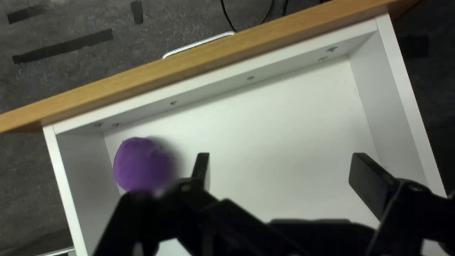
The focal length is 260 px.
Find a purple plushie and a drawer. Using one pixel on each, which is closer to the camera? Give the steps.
Purple plushie: at (144, 171), depth ≈ 31.2 cm
Drawer: at (311, 103), depth ≈ 35.4 cm
Depths: 31.2 < 35.4
Closer to the camera: purple plushie
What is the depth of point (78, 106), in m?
0.274
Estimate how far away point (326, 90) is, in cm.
35.2
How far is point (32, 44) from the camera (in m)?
1.227
